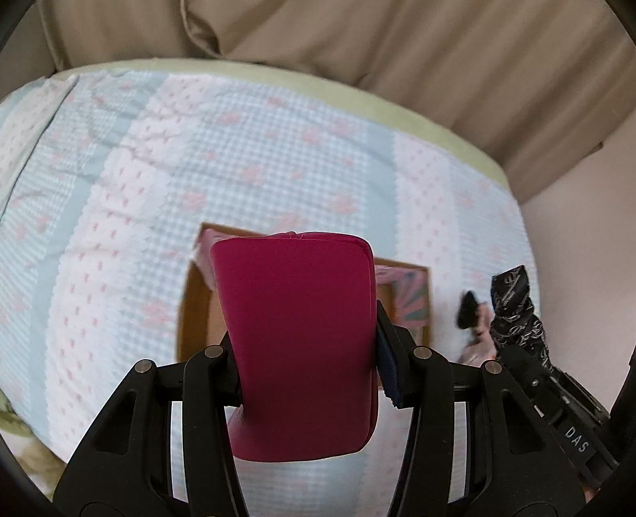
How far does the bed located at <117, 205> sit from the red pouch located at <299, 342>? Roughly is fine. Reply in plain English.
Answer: Roughly 410 mm in a straight line.
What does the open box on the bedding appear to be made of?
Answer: The box appears to be made of cardboard.
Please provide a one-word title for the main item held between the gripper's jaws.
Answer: Pouch
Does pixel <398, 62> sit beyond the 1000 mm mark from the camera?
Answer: no
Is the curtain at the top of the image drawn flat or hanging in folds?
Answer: The curtain is hanging in loose folds.
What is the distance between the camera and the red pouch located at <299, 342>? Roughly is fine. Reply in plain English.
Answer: Roughly 81 mm.
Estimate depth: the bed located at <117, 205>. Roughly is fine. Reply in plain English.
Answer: Maybe 305 mm.
